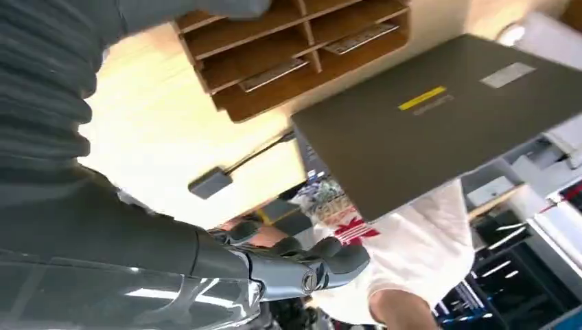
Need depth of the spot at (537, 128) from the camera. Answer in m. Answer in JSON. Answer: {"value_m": 0.336}
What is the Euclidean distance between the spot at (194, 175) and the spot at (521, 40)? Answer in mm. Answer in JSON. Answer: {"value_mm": 687}
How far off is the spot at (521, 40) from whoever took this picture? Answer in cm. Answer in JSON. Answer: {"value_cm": 58.2}
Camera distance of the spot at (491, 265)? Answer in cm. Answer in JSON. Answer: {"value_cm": 497.7}
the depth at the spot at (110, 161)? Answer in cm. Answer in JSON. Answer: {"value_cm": 42.9}
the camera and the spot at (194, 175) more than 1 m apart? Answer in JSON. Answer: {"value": false}
